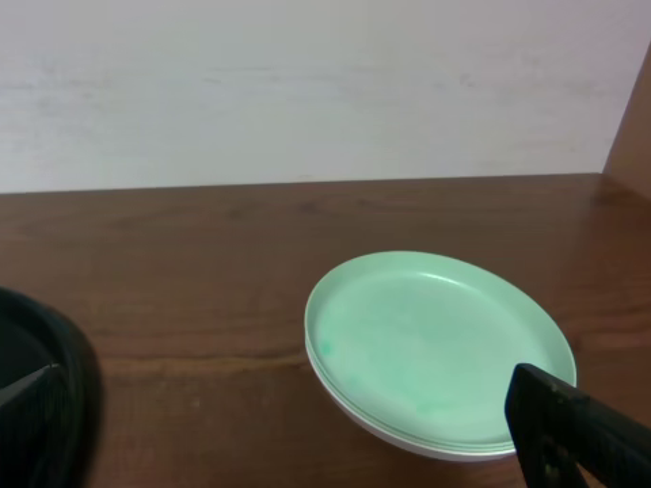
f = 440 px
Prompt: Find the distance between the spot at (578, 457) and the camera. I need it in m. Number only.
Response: 0.078

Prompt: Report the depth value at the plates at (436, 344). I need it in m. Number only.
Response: 0.346

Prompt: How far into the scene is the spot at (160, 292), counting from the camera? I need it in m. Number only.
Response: 0.394

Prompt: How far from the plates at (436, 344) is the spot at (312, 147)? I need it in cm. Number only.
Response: 34.0

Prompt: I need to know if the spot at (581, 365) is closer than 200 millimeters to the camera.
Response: No

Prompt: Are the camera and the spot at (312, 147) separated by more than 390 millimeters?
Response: Yes

